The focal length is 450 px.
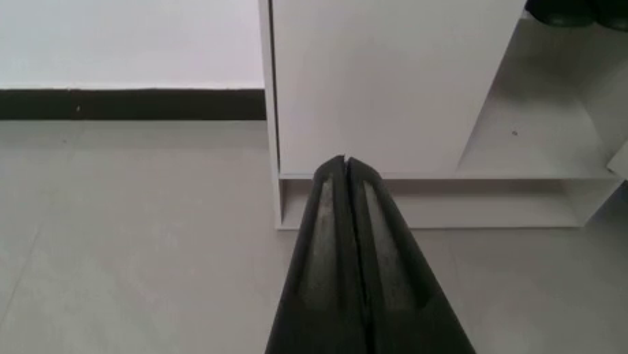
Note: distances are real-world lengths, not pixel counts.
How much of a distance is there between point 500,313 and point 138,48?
24.53 inches

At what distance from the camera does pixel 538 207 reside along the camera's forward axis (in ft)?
2.195

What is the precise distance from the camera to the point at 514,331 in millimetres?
560

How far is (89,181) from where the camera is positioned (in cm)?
66.3

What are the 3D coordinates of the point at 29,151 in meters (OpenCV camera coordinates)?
(-0.451, -0.041, 0.690)

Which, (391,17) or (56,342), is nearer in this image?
(391,17)

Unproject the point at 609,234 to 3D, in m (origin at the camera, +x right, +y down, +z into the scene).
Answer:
(0.438, 0.085, 0.657)

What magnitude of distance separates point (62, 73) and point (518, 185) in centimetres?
71.7

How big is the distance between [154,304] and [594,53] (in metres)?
0.659

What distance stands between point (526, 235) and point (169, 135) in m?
0.572

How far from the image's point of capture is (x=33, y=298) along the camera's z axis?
552mm

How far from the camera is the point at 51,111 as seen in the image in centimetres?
70.6

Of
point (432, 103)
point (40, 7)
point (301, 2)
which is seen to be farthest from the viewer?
point (40, 7)

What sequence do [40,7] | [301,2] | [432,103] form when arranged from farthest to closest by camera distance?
[40,7]
[432,103]
[301,2]

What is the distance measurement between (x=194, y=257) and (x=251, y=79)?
28.4cm

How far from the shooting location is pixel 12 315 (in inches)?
21.24

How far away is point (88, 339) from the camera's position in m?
0.525

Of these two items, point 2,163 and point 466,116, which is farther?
point 2,163

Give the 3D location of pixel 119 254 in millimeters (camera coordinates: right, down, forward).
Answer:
(-266, 106, 595)

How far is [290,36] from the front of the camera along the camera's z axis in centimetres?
39.3

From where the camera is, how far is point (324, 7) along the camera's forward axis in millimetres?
375

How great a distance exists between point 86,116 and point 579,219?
78.4 centimetres

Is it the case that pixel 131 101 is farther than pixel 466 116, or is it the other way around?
pixel 131 101
